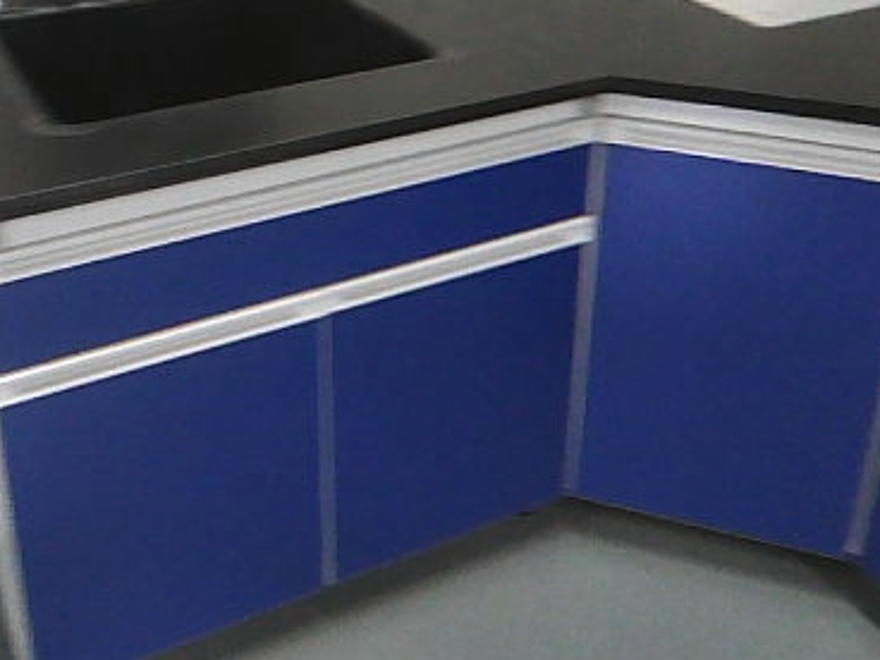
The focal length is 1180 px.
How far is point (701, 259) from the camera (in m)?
1.516
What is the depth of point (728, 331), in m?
1.566
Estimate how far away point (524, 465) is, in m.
1.679
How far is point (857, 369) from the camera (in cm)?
152.1
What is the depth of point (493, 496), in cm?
167.7
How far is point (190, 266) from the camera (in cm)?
128.8
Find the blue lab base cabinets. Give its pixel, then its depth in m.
(874, 355), 1.510 m
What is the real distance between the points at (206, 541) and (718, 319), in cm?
72.6
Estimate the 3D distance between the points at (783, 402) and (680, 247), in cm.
26.5
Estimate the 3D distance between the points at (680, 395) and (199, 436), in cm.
67.2
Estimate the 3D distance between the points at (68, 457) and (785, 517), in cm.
99.7
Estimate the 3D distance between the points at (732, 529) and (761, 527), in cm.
4.9
